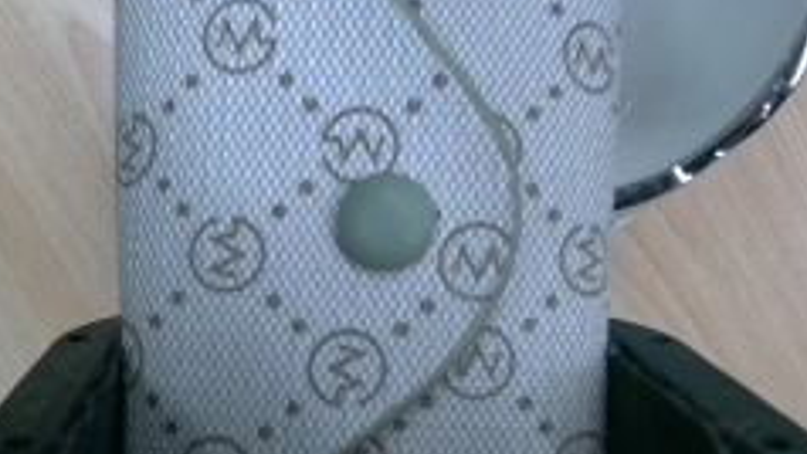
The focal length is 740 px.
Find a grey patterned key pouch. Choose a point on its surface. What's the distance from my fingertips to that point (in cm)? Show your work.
Where the fingertips would meet: at (355, 361), depth ≈ 11.2 cm
Grey patterned key pouch: at (371, 55), depth ≈ 7.8 cm
Ahead = object depth - fingertip depth = 7.8 - 11.2 = -3.4 cm
Right of the fingertips ≈ -0.1 cm
Down from the fingertips ≈ -3.4 cm
Total distance = √(ahead² + right² + down²) = √((-3.4)² + (-0.1)² + (-3.4)²) = 4.8 cm
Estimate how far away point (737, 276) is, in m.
0.252
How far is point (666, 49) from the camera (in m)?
0.175
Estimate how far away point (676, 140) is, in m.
0.157
